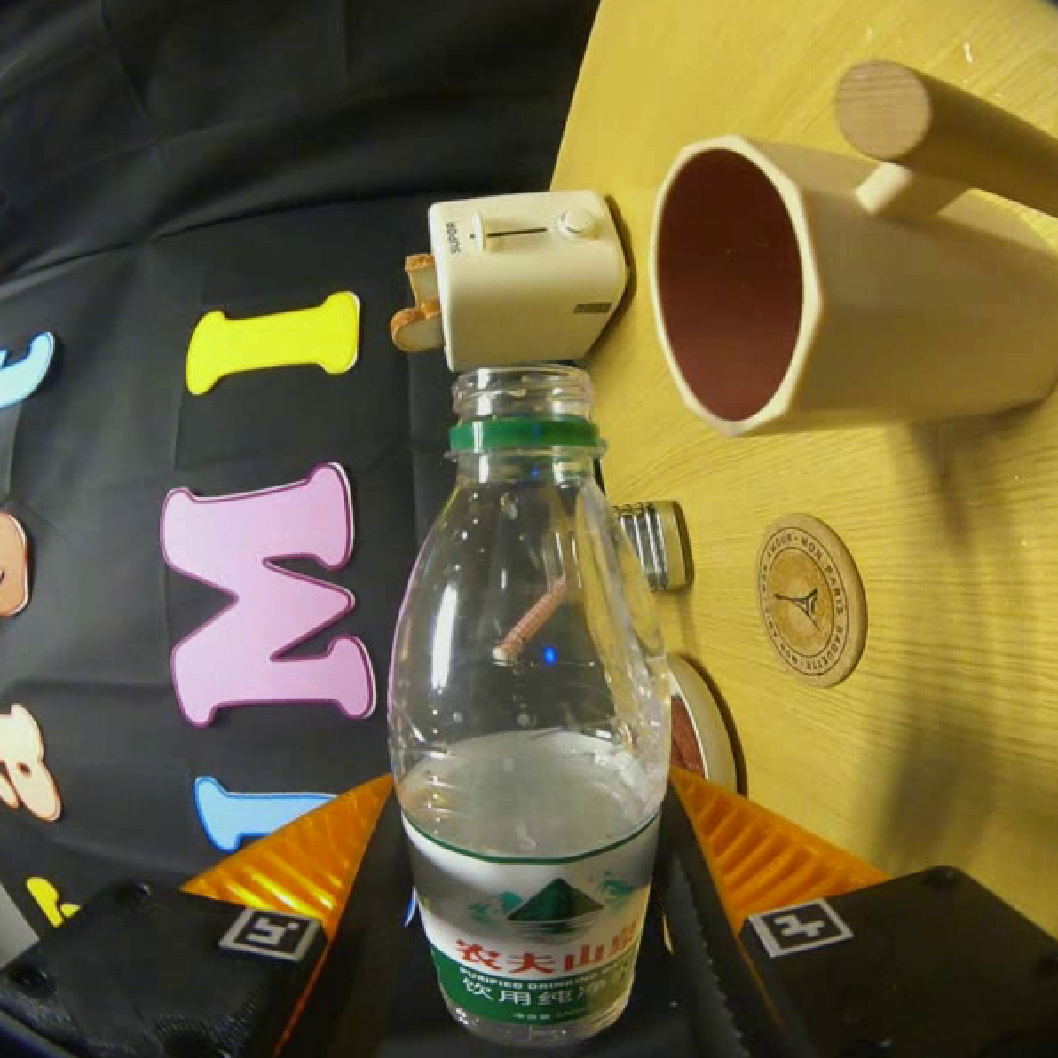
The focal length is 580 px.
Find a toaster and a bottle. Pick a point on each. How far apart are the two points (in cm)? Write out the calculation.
Toaster: at (528, 277), depth ~ 41.0 cm
Bottle: at (528, 712), depth ~ 10.0 cm
Offset across the image ~ 26.9 cm
Depth offset = 41.0 - 10.0 = 31.0 cm
Total distance = sqrt(offset across the image**2 + depth offset**2) = sqrt(26.9**2 + 31.0**2) = 41.0 cm
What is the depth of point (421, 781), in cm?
10.2
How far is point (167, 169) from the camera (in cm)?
64.9
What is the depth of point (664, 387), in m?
0.431
